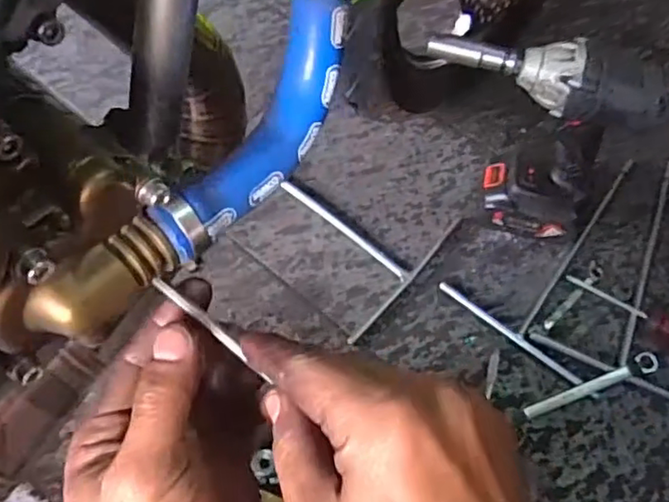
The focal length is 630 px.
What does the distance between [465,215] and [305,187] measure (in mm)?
188

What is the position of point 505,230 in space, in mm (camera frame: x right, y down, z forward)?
(195, -23, 705)

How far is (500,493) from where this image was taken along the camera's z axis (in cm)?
21.3

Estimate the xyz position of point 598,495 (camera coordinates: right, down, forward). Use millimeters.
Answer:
(249, 230, 589)

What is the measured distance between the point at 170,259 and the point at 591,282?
1.782ft

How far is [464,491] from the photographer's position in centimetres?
20.1

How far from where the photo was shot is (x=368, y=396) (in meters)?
0.206

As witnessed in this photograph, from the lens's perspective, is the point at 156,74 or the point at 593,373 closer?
the point at 156,74

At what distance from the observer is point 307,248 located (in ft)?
2.278

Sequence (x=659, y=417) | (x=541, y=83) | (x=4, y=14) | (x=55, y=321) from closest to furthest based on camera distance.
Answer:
1. (x=4, y=14)
2. (x=55, y=321)
3. (x=541, y=83)
4. (x=659, y=417)

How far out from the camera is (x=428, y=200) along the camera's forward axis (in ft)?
2.378

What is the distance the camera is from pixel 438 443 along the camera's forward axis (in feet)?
0.667

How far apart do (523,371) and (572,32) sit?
1.667 feet

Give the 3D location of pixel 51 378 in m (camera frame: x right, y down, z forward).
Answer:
(-0.170, 0.077, 0.389)

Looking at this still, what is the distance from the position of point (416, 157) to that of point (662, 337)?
334 millimetres

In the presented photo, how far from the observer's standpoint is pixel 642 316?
64.8 cm

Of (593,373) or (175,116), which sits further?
(593,373)

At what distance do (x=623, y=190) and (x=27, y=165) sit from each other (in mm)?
670

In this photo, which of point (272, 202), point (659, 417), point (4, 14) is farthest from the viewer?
point (272, 202)

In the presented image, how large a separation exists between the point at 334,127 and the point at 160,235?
540mm

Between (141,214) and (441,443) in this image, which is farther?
(141,214)

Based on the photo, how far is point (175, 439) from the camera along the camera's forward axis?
240 mm

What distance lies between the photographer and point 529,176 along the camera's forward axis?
2.129 feet
